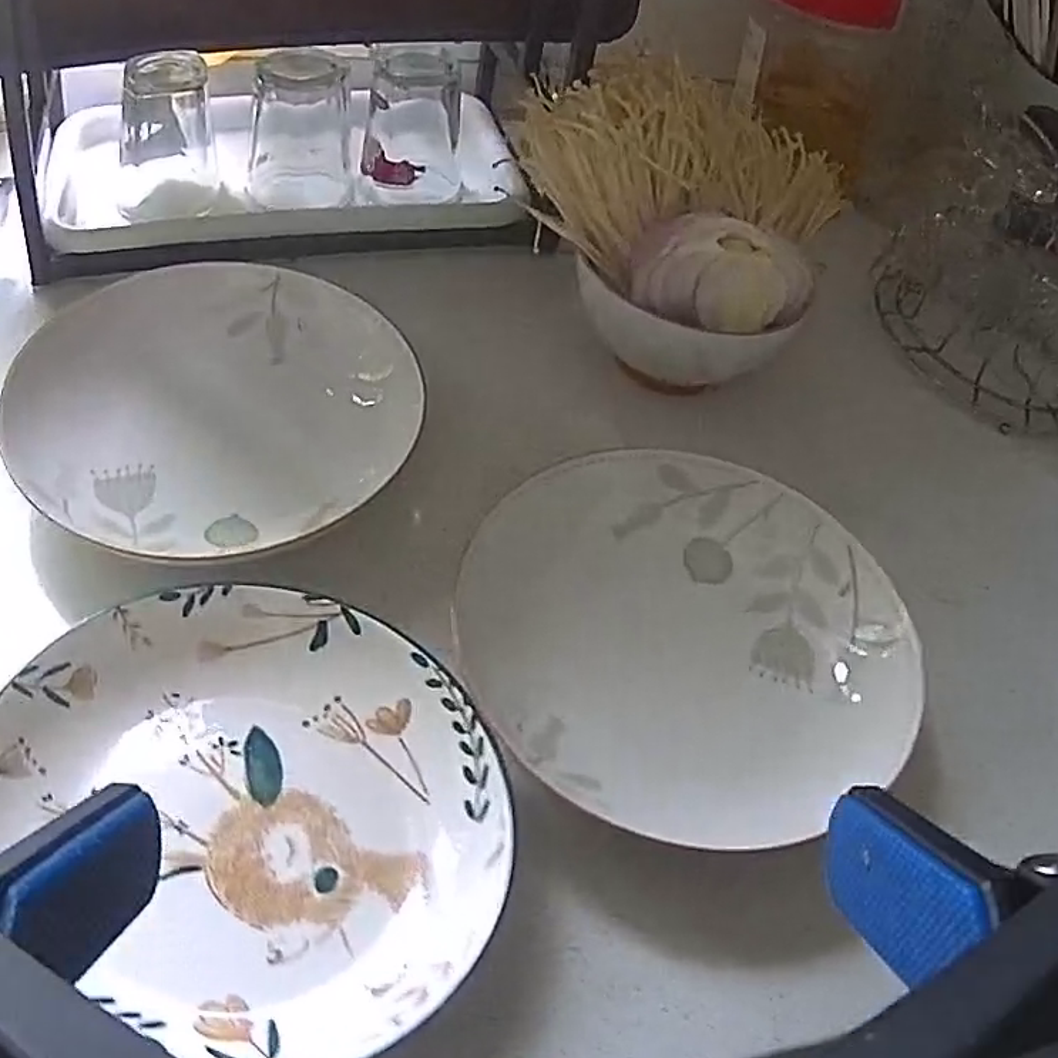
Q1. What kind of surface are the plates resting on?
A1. A plain, light-coloured tabletop or counter

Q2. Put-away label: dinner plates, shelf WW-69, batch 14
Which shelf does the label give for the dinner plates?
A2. Shelf WW-69

Q3. the pale leaf-print plate at (685, 640) how wide
Give it in centimetres. Tell me briefly.
A3. Around 18.4 centimetres, I'd say.

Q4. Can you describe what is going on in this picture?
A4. Three decorated plates lie in front of a gripper, two with pale plant prints and one with a colourful animal and flowers. Behind them are a bowl holding a garlic bulb and thin pale strands, and a white tray with three upside-down glasses. A container with a coloured lid stands at the back, and a clear glass-like item sits on the right.

Q5. Which one is farther, camera-wise: the rabbit-patterned plate at (268, 823) or the pale leaf-print plate at (685, 640)? Tell me briefly.
A5. The pale leaf-print plate is further.

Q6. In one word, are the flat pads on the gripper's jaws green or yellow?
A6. Blue

